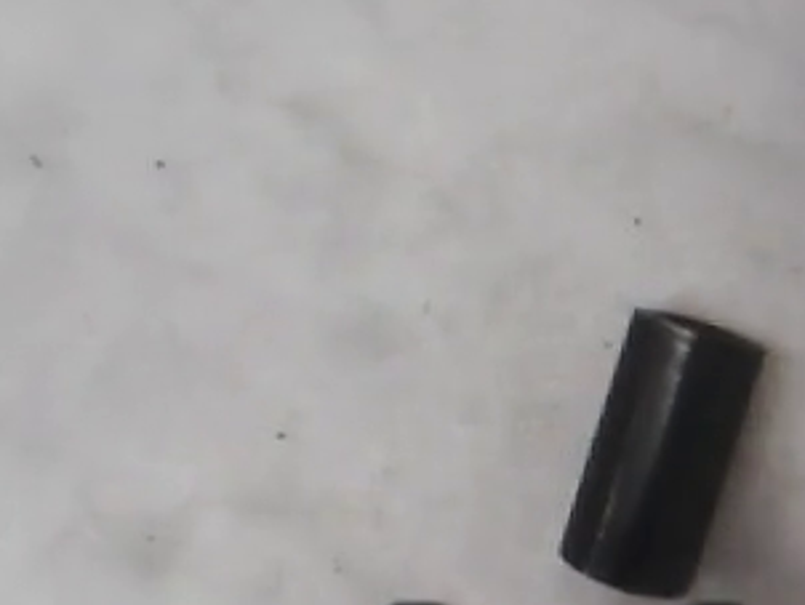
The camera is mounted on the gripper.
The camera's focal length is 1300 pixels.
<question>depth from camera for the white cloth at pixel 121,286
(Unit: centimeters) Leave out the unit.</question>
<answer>18.8</answer>
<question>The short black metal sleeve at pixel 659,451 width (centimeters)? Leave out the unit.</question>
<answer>1.7</answer>
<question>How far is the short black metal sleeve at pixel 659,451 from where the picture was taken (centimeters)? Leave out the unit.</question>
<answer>16.3</answer>
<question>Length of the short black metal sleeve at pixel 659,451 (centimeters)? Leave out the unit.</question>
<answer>3.5</answer>
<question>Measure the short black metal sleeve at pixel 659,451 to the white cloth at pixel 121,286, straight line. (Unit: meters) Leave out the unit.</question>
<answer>0.083</answer>
